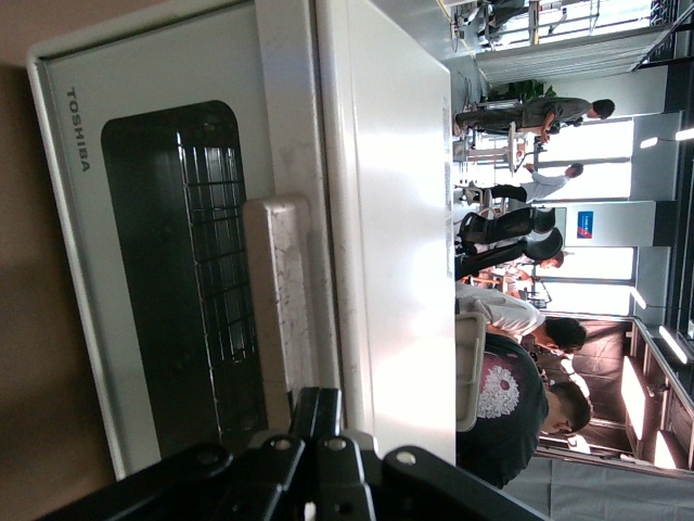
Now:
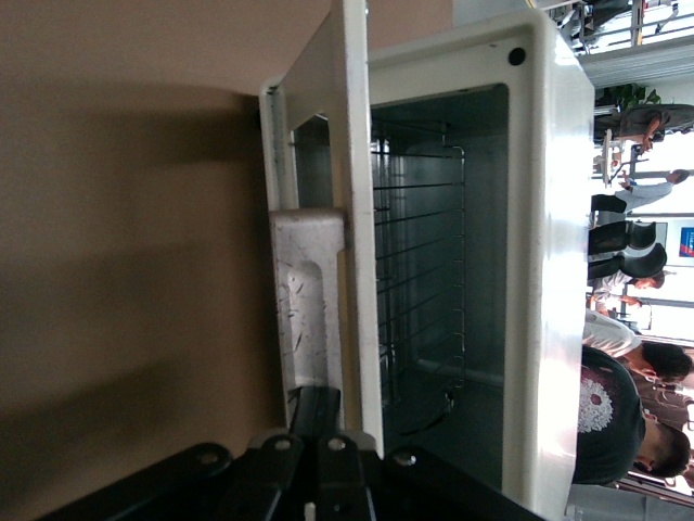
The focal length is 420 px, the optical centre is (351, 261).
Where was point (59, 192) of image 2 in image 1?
out of view
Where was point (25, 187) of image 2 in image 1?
out of view
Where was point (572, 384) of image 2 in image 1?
[437, 390]
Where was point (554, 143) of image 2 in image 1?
[361, 126]
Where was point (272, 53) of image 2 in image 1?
[68, 17]
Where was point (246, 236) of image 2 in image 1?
[42, 245]
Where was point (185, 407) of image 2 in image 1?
out of view
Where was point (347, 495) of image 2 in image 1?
on the gripper
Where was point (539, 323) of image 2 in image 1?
[354, 344]
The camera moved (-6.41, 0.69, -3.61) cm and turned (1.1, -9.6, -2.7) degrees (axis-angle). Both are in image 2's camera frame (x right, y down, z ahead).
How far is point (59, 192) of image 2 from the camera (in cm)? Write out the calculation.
Same point in image 1: out of view, so can't triangulate
Estimated depth: about 21.3 cm
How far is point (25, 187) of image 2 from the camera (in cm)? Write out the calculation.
Same point in image 1: out of view, so can't triangulate
Estimated depth: about 20.1 cm
